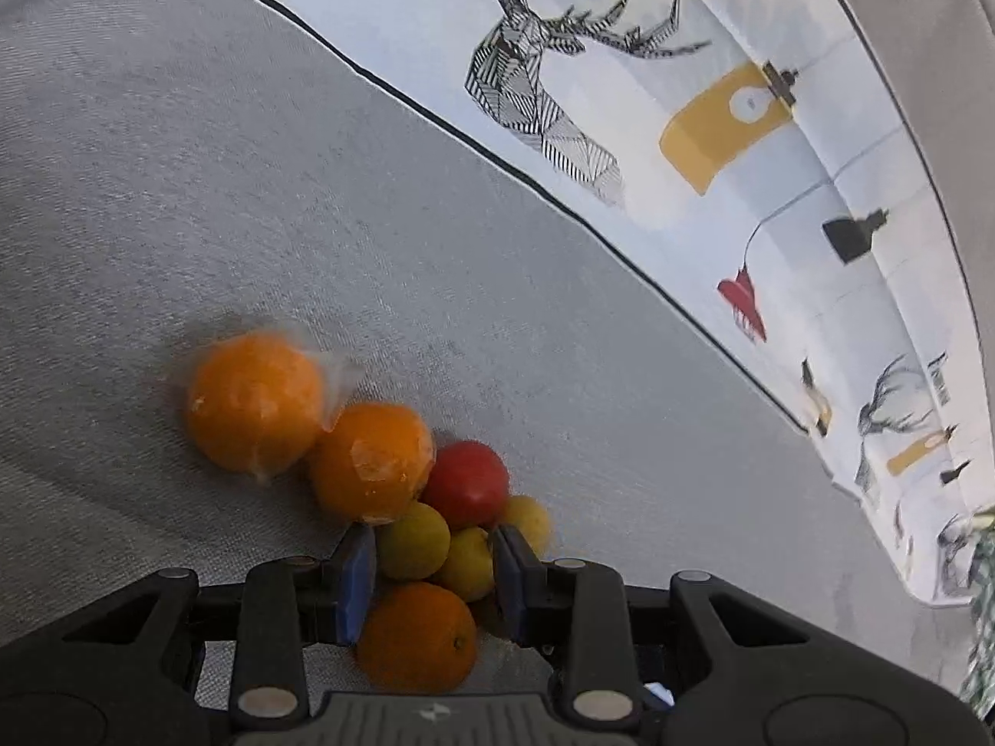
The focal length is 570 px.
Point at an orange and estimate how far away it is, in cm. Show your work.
Pixel: (370, 466)
Opposite edges: (337, 514), (407, 408)
Size in the image = √((407 − 337)² + (514 − 408)²) = 127 px
Actual size ≈ 3.8 cm
Depth = focal length × actual size / size in the image = 570 × 3.8 / 127 = 17.1 cm
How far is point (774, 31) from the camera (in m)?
0.28
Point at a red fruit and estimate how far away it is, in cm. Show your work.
Pixel: (469, 483)
Opposite edges: (452, 529), (484, 444)
Size in the image = √((484 − 452)² + (529 − 444)²) = 91 px
Actual size ≈ 3.1 cm
Depth = focal length × actual size / size in the image = 570 × 3.1 / 91 = 19.4 cm
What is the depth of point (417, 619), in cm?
15.9
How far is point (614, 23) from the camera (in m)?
0.30
